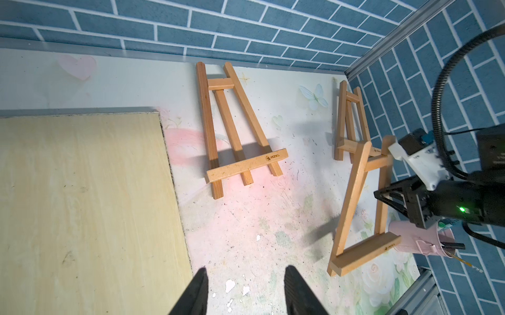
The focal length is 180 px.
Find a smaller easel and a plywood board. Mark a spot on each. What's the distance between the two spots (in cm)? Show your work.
Smaller easel: at (218, 173), depth ≈ 33.2 cm
Plywood board: at (93, 253), depth ≈ 25.6 cm
Difference in the image plane ≈ 19.9 cm
Depth difference = 33.2 − 25.6 = 7.6 cm
Straight-line distance = √(difference in the image plane² + depth difference²) = √(19.9² + 7.6²) = 21.3 cm
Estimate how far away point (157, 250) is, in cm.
28.7
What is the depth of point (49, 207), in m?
0.247
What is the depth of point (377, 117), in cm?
65.9
